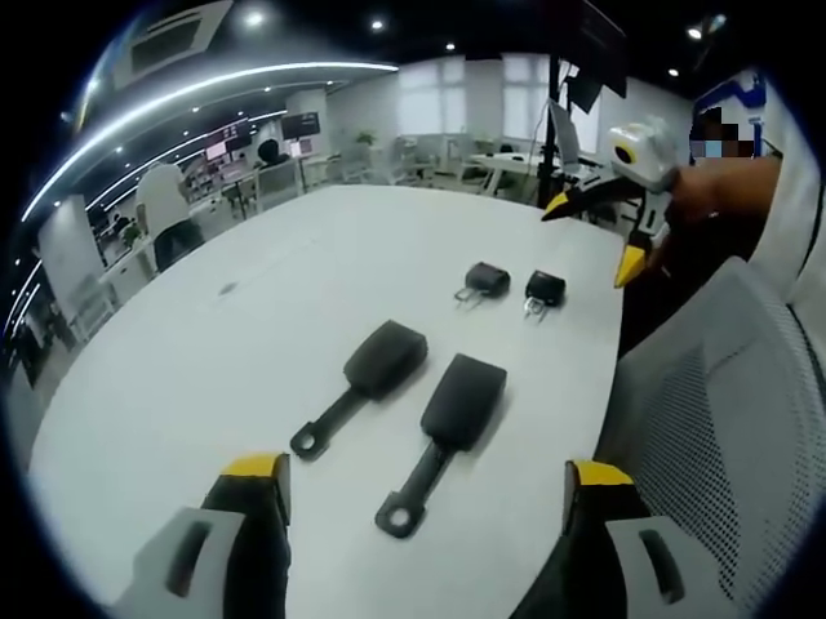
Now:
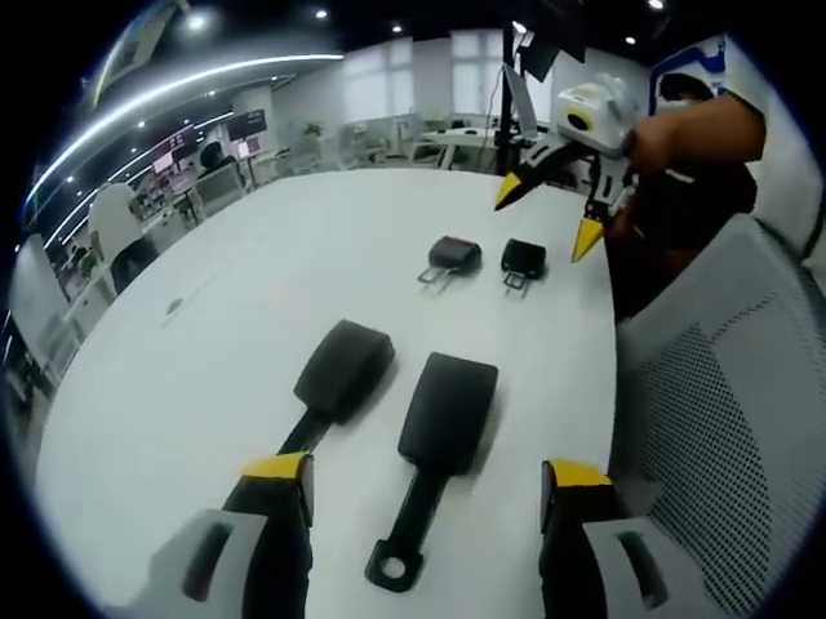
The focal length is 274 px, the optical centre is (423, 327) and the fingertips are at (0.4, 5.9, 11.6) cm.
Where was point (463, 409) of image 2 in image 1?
[475, 400]
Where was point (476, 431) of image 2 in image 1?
[484, 419]
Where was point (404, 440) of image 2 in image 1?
[425, 418]
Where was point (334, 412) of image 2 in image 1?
[374, 391]
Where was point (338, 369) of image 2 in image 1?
[381, 358]
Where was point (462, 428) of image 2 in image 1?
[473, 415]
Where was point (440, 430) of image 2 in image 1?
[456, 411]
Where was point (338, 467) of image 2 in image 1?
[370, 434]
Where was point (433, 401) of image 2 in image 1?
[452, 391]
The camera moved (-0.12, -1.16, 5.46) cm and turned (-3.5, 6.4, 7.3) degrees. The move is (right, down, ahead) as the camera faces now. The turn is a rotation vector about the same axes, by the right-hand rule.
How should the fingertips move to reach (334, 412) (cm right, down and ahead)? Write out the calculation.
Match in image 1: (374, 391)
Lens distortion: too large to triangulate
Estimated depth ≈ 17.6 cm
Right of the camera ≈ -6.2 cm
Down from the camera ≈ 5.9 cm
Offset = (right, down, depth) - fingertips = (-6.2, 5.9, 17.6) - (0.4, 5.9, 11.6) = (-6.6, 0.0, 6.0) cm
Would closing now pinch that exact spot? no
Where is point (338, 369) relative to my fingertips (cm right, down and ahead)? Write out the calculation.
Match in image 1: (381, 358)
Lens distortion: too large to triangulate
Estimated depth ≈ 18.7 cm
Right of the camera ≈ -6.1 cm
Down from the camera ≈ 3.0 cm
Offset = (right, down, depth) - fingertips = (-6.1, 3.0, 18.7) - (0.4, 5.9, 11.6) = (-6.5, -2.9, 7.1) cm
Would closing now pinch that exact spot? no
